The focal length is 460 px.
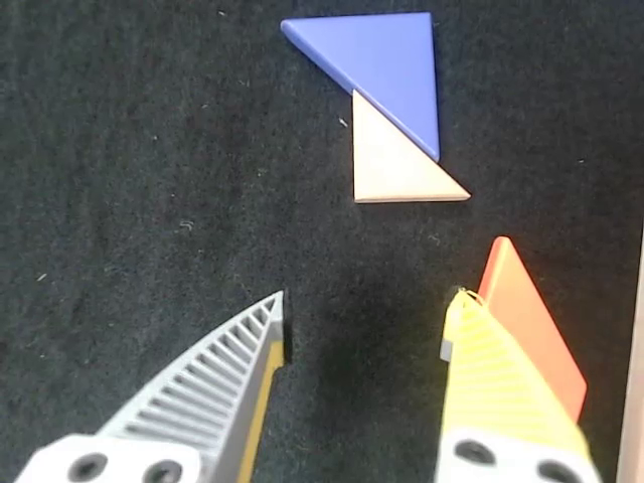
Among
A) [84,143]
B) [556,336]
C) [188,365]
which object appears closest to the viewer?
[188,365]

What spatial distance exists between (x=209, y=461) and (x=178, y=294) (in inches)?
3.17

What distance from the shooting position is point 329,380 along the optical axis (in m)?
0.143

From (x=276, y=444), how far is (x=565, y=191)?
0.390 feet

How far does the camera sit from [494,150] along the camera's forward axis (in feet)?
0.477

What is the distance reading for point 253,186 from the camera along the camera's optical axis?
15.0 centimetres

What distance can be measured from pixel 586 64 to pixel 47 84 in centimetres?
17.9

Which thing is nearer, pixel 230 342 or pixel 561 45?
pixel 230 342

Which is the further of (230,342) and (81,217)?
(81,217)

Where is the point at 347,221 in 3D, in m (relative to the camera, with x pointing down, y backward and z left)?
(-0.004, -0.147, -0.012)

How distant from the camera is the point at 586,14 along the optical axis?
147mm

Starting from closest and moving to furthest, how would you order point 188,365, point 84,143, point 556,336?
point 188,365, point 556,336, point 84,143

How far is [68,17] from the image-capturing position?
0.529 ft

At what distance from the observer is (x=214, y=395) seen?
3.54 inches

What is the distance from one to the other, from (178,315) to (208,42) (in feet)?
0.301

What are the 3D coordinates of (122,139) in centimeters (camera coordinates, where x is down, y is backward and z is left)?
(-3.3, -15.5, 6.4)

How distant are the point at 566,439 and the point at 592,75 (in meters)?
0.117

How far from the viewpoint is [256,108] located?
0.500ft

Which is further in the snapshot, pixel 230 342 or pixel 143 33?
pixel 143 33

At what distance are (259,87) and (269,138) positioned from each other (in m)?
0.018

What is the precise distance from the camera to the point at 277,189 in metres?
0.149

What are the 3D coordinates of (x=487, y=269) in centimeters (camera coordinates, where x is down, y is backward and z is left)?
(1.0, -13.6, -5.2)

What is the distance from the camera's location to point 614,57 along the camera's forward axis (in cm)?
14.5
